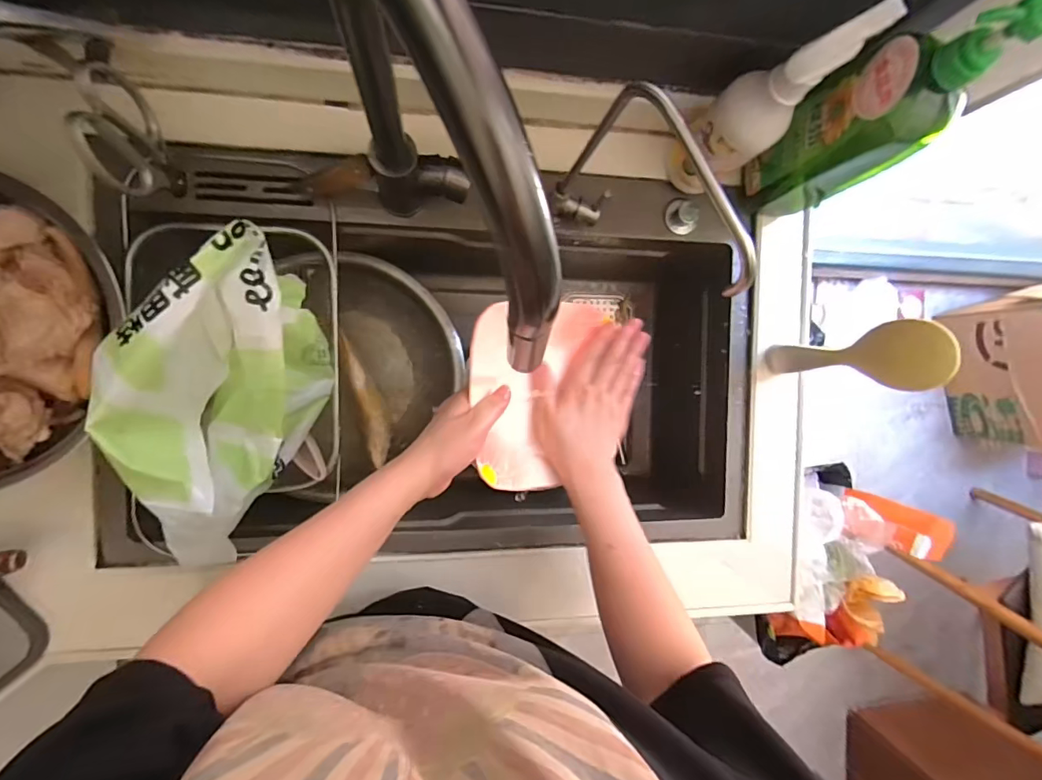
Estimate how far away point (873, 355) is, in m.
0.49
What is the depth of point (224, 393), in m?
0.39
